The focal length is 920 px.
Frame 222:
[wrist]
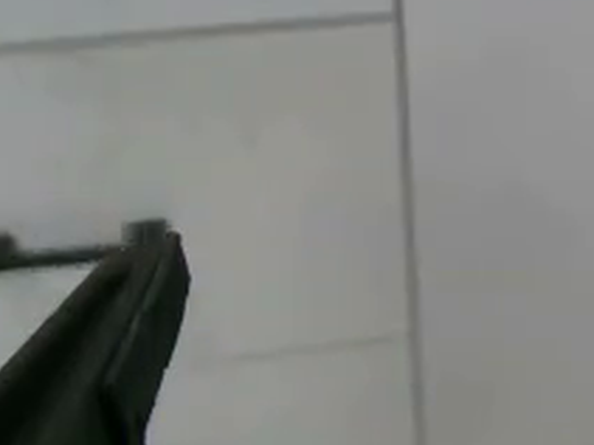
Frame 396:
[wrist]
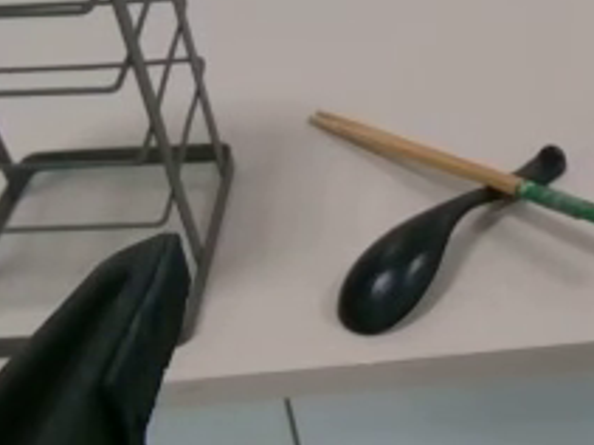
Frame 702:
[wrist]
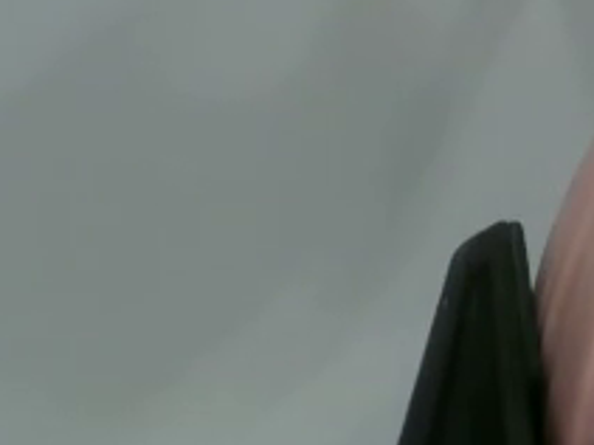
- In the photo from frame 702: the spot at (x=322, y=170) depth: 24.9 centimetres.
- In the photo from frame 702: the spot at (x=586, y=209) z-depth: 10.4 centimetres.
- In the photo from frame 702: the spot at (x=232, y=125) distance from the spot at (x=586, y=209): 13.1 centimetres.
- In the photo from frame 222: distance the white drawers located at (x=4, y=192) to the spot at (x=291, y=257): 15.7 centimetres.
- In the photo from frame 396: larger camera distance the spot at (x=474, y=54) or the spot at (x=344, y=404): The spot at (x=474, y=54).
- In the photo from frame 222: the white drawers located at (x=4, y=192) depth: 53.6 centimetres.
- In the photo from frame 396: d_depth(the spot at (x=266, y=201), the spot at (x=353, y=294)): 9.8 centimetres.
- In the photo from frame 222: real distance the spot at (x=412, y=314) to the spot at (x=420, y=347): 3.0 centimetres.
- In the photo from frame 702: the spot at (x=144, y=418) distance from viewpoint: 28.1 centimetres.
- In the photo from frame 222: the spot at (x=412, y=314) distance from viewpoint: 59.2 centimetres.
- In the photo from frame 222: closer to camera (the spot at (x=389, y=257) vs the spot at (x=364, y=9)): The spot at (x=364, y=9).
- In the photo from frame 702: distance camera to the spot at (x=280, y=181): 24.5 centimetres.
